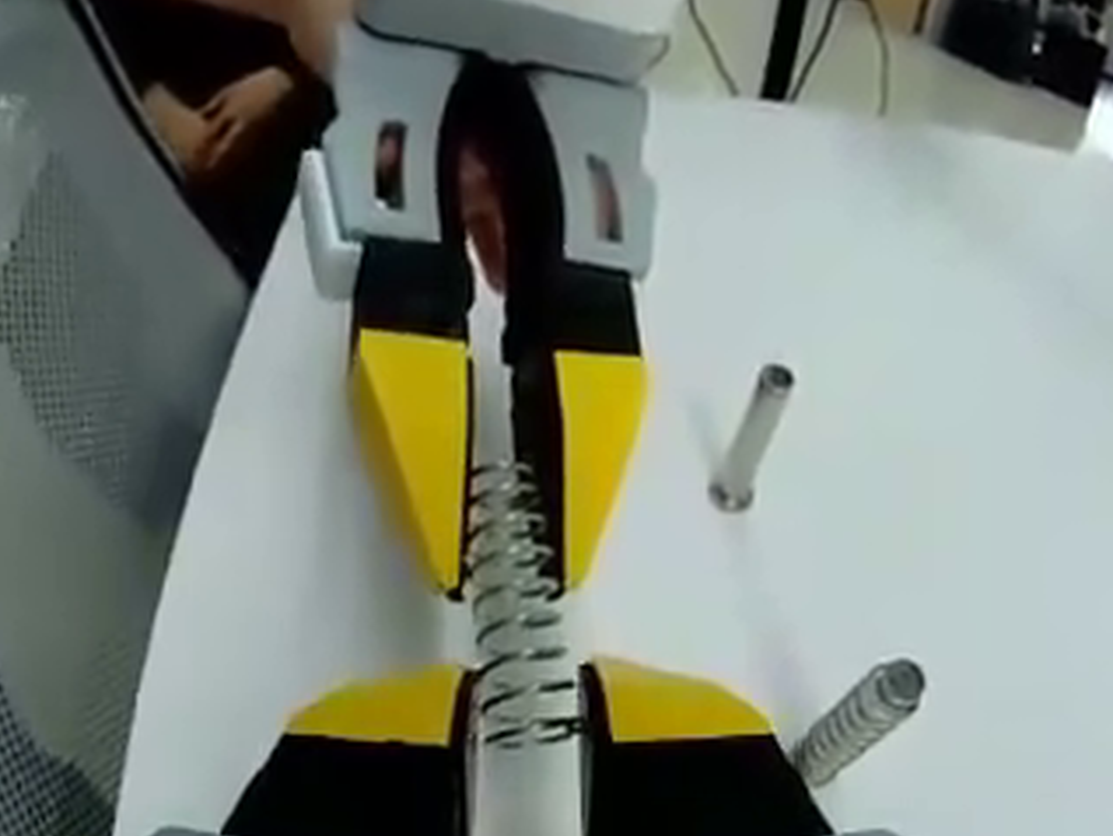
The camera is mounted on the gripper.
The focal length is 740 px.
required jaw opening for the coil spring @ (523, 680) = 15mm
